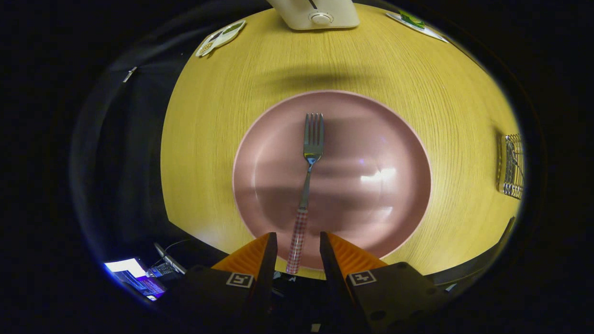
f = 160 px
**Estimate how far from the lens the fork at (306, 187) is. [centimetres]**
16.8 centimeters

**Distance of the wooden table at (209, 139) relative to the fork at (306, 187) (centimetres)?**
19.0 centimeters

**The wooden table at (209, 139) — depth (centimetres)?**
23.5 centimeters

